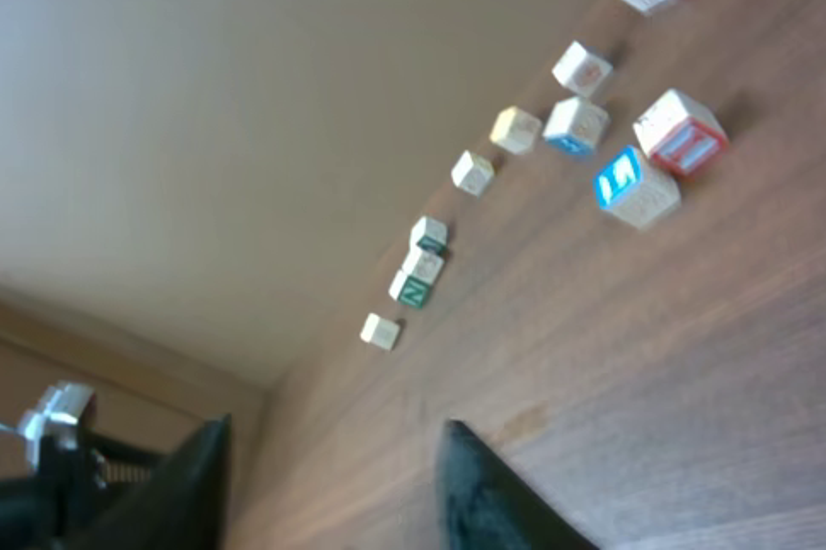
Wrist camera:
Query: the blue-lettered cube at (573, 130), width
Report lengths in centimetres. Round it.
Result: I'd estimate 4 cm.
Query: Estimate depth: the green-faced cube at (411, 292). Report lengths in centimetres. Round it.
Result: It's about 59 cm away.
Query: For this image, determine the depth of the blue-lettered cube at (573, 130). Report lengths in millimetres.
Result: About 406 mm.
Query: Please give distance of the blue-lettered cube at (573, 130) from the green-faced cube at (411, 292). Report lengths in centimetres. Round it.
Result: They're about 25 cm apart.
